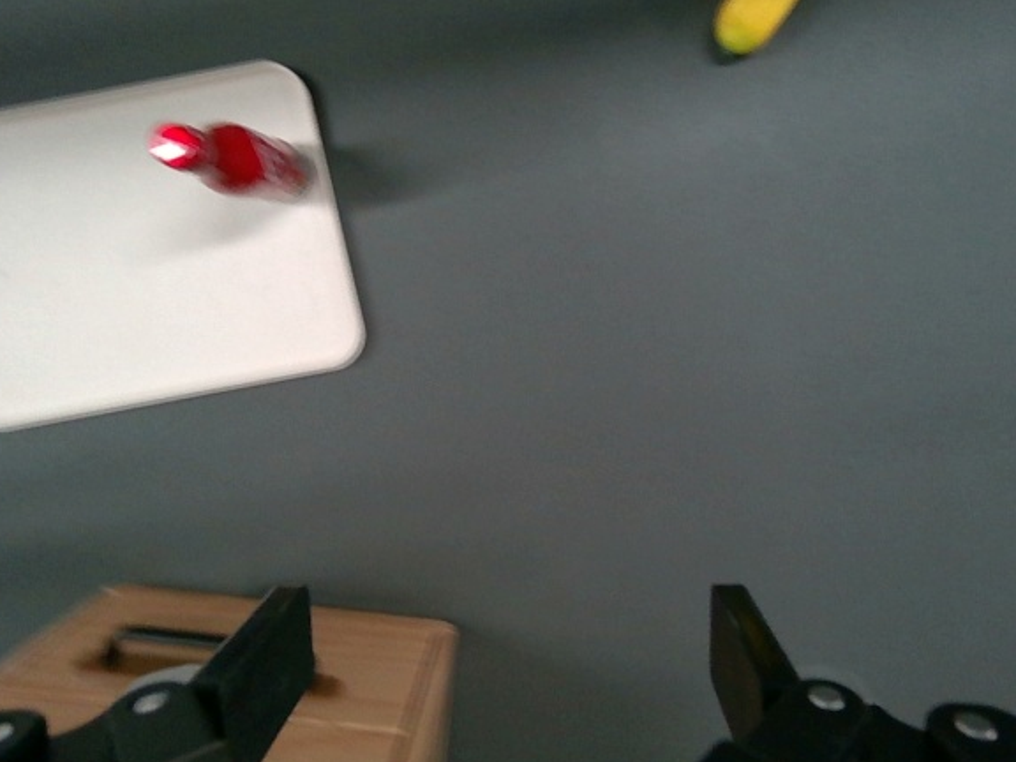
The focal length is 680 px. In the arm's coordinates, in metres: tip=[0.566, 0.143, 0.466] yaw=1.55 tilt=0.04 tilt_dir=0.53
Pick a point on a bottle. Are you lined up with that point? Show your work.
Bottle: pixel (233, 159)
Going straight down, the gripper lands at: (526, 339)
Error right in the picture: about -0.189 m
Error up in the picture: about 0.144 m
Picture right, in the arm's axes = (cos(yaw), sin(yaw)) = (cos(1.55), sin(1.55)) = (0.021, 1.000)
Picture up, in the arm's axes = (-sin(yaw), cos(yaw)) = (-1.000, 0.021)
Move = error right * picture right + error up * picture up = -0.189 * (0.021, 1.000) + 0.144 * (-1.000, 0.021) = (-0.148, -0.186) m
Goal = tip + move = (0.566, 0.143) + (-0.148, -0.186) = (0.418, -0.043) m
Length of the move = sqrt((-0.148)^2 + (-0.186)^2) = 0.238 m
Lined up (within 0.02 m)? 0.238 >= 0.02, so no
